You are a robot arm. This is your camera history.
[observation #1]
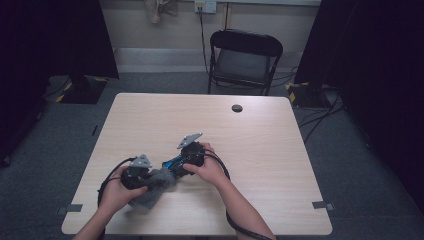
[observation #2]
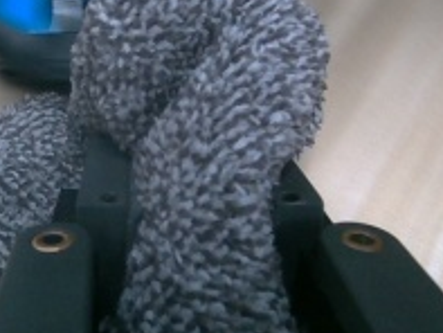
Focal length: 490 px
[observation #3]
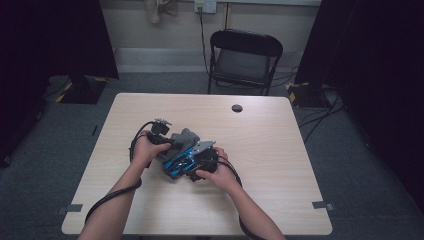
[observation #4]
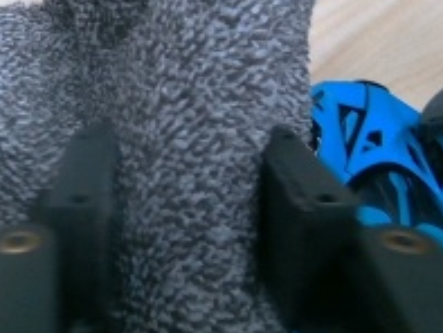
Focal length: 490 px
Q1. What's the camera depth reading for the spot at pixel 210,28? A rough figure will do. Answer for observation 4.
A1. 8cm

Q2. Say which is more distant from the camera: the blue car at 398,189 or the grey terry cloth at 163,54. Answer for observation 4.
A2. the blue car

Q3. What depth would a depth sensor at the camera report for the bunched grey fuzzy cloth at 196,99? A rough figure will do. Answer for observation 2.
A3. 8cm

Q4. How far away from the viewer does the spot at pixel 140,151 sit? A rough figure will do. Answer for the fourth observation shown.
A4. 8cm

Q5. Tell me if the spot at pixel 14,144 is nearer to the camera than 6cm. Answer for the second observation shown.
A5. no

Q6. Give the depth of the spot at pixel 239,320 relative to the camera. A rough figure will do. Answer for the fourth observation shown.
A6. 8cm

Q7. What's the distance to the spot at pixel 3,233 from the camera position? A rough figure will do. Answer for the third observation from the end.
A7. 8cm

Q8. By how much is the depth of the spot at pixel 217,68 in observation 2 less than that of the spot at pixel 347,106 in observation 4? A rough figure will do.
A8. 7cm

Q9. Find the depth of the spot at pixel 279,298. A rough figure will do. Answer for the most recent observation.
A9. 8cm

